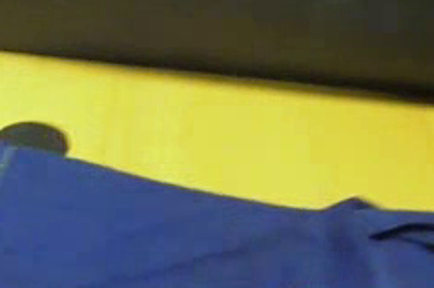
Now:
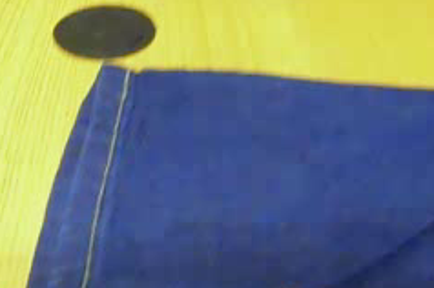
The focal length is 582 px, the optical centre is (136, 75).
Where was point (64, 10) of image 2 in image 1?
[6, 119]
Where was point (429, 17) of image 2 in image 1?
[296, 154]
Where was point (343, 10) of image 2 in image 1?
[223, 142]
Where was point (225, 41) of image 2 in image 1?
[119, 160]
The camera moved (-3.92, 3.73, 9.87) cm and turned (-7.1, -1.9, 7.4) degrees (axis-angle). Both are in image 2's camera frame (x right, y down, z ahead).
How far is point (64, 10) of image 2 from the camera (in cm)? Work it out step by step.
Match in image 1: (6, 119)
Lens distortion: too large to triangulate
Depth by eye ≈ 32.9 cm
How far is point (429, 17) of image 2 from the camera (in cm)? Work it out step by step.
Match in image 1: (296, 154)
Lens distortion: too large to triangulate
Depth by eye ≈ 31.5 cm
